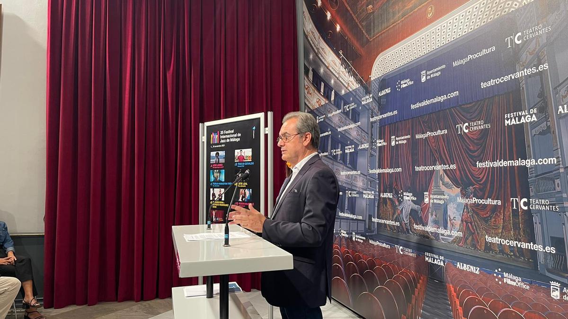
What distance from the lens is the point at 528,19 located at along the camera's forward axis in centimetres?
164

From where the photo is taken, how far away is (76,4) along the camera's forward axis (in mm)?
3637

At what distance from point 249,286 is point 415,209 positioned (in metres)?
2.35

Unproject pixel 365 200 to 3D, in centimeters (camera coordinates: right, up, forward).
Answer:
(69, -35, 298)

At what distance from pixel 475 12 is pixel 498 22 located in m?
0.18

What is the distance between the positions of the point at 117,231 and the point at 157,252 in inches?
18.6

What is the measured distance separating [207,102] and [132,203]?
137cm

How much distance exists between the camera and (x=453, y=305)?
2031 mm

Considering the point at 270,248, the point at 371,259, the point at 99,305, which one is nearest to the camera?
the point at 270,248

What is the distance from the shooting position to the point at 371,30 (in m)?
2.94

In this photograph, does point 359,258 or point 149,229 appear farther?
point 149,229

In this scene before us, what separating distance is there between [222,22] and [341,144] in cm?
205

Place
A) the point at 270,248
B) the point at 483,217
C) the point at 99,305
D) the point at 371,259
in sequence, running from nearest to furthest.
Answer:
the point at 270,248 < the point at 483,217 < the point at 371,259 < the point at 99,305

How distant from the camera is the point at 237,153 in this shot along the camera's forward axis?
316 cm

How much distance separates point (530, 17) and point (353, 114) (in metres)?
1.66

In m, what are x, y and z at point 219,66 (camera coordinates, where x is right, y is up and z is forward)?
(-0.76, 1.09, 4.10)

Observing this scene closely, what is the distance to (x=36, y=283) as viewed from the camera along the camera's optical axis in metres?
3.52

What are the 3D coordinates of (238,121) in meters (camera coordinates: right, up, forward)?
(-0.41, 0.34, 3.17)

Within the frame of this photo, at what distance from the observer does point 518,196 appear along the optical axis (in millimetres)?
1685

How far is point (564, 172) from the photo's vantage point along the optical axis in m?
1.48

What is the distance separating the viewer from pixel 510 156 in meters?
1.72

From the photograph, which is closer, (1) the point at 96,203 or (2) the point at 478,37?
(2) the point at 478,37

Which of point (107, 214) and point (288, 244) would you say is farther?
point (107, 214)
